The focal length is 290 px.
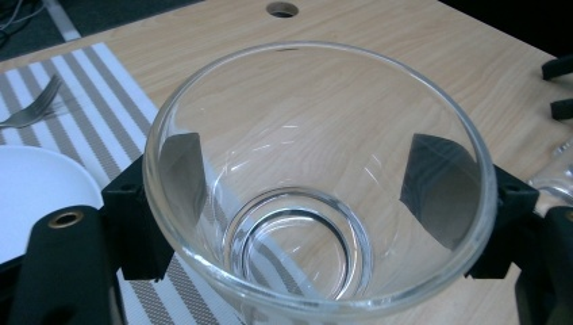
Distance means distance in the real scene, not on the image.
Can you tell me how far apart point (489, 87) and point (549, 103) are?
7.2cm

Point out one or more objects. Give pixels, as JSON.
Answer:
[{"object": "clear glass tumbler", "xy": [318, 183]}]

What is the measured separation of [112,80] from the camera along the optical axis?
0.33m

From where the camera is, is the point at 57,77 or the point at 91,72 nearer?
the point at 57,77

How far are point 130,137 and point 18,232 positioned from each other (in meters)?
0.11

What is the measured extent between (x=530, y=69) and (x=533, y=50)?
0.05 meters

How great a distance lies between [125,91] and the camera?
317 millimetres

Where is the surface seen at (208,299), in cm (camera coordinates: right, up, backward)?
(-5.4, -9.5, -20.4)

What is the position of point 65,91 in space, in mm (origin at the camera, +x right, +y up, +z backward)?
(-236, 76, -310)

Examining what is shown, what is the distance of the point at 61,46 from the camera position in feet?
1.16

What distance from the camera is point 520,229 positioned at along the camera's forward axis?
7.5 centimetres

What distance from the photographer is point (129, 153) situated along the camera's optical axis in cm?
27.0

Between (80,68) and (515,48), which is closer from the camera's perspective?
(80,68)

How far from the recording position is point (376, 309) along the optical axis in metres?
0.06

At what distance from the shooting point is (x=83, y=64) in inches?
13.32

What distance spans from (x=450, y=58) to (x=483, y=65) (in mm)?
45

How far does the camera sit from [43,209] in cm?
23.0

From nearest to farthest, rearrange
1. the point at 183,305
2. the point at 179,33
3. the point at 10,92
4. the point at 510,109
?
1. the point at 183,305
2. the point at 10,92
3. the point at 510,109
4. the point at 179,33
